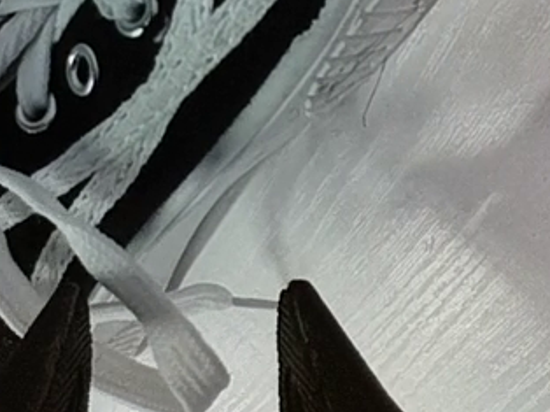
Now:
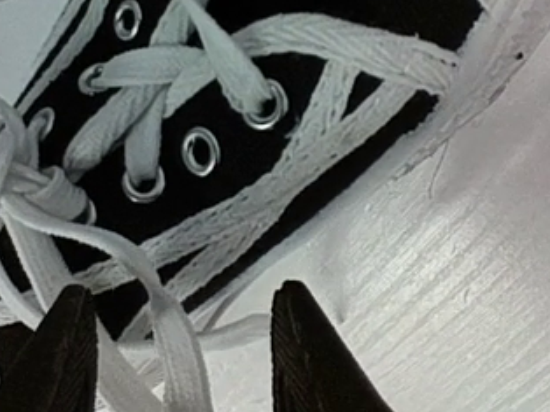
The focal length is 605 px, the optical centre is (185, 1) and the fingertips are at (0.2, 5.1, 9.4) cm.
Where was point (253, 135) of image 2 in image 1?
[127, 45]
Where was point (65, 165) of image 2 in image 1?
out of view
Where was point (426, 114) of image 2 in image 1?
[319, 10]
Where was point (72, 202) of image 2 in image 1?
out of view
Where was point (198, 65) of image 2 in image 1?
out of view
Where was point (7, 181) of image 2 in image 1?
out of view
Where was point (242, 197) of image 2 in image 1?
[121, 114]
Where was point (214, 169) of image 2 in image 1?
[94, 87]
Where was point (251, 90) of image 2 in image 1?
out of view
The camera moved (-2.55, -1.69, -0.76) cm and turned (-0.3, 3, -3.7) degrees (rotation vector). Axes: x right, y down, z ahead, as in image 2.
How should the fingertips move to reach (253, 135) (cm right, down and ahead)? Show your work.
Same point in image 1: (127, 45)
Lens distortion: small
Without the rotation = (127, 45) rotated by (0.3, -3, 3.7) degrees = (92, 37)
Shift in x = 92 - 253 = -161 px
Pixels from centre = 92 - 185 = -93 px
Depth = (focal length × move right - pixels from centre × move ahead) / shift = (605 × (-2.55) - (-93) × (-0.76)) / (-161) = (-1542.75 - 70.68) / (-161) = -1613.43 / (-161) = 10.0 cm
Right of the camera = (x - centre x) × depth / focal length = (253 - 185) × 10.0 / 605 = 1.1 cm
Down from the camera = (y - centre y) × depth / focal length = (135 - 1) × 10.0 / 605 = 2.2 cm
From the fingertips = (right, down, depth) - fingertips = (1.1, 2.2, 10.0) - (0.2, 5.1, 9.4) = (0.9, -2.9, 0.6) cm
Between the fingers? no
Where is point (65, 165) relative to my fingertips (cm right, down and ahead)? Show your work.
Same point in image 1: out of view, so can't triangulate
Depth ≈ 11.3 cm
Right of the camera = (x - centre x) × depth / focal length = (65 - 185) × 11.3 / 605 = -2.2 cm
Down from the camera = (y - centre y) × depth / focal length = (165 - 1) × 11.3 / 605 = 3.1 cm
From the fingertips = (right, down, depth) - fingertips = (-2.2, 3.1, 11.3) - (0.2, 5.1, 9.4) = (-2.4, -2.0, 1.9) cm
Between the fingers? no
